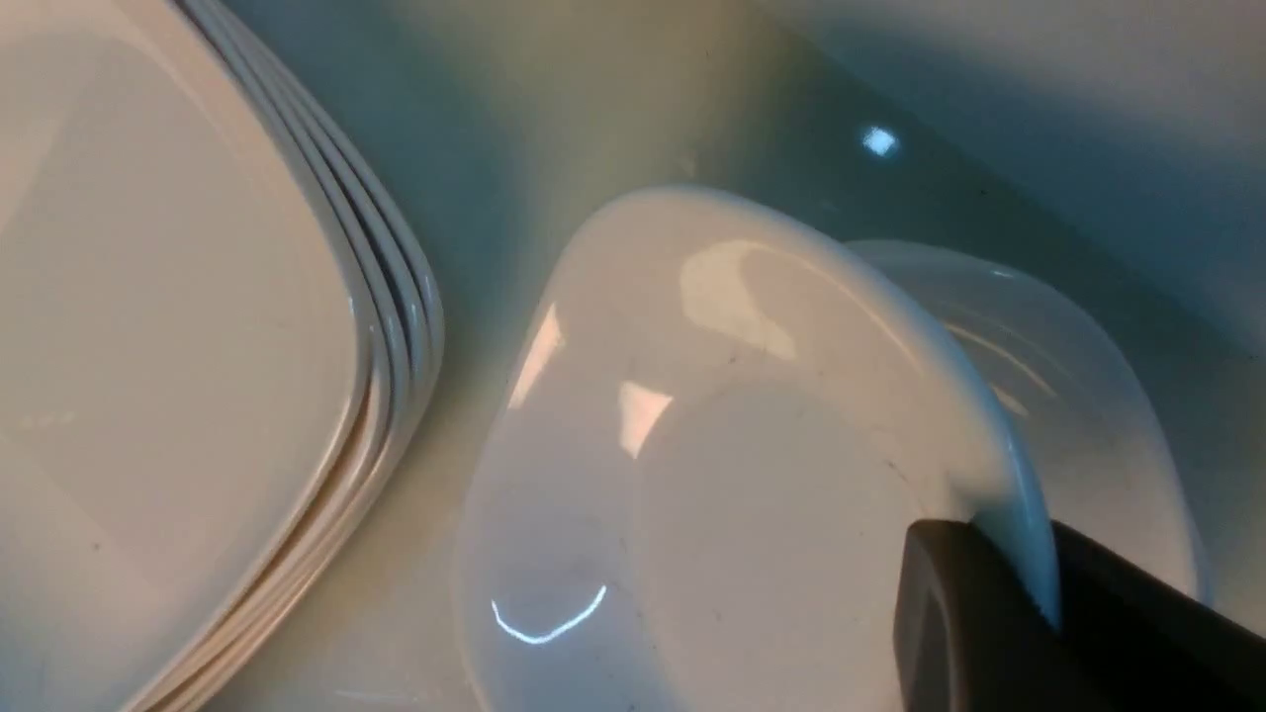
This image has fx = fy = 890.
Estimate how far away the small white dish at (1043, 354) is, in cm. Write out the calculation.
Real span ≈ 9.4 cm
Edges: (947, 250), (1210, 597)
Apparent span = √((1210 - 947)² + (597 - 250)²) = 435 px
Distance from the camera = focal length × real span / apparent span = 890 × 9.4 / 435 = 19.2 cm
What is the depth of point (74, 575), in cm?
28.6
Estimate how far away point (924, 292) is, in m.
0.213
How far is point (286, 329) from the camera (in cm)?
24.6
